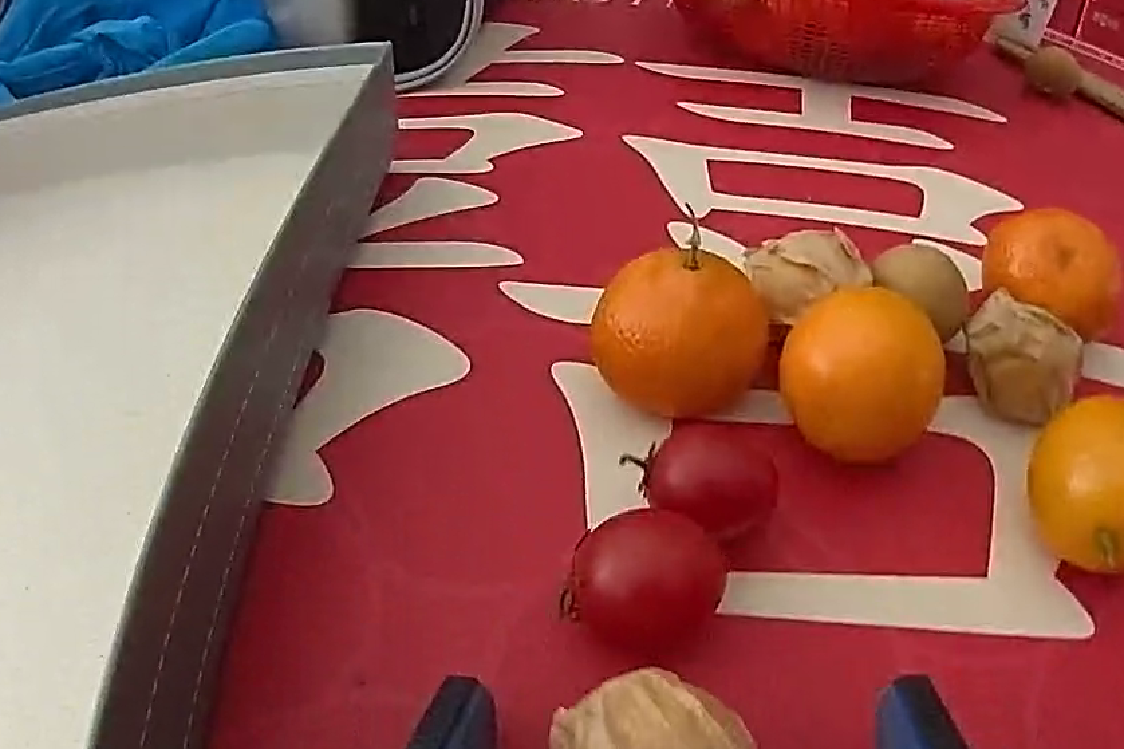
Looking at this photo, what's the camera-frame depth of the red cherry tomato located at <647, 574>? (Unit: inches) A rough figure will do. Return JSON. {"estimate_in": 5}
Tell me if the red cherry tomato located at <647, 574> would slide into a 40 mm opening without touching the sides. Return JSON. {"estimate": true}
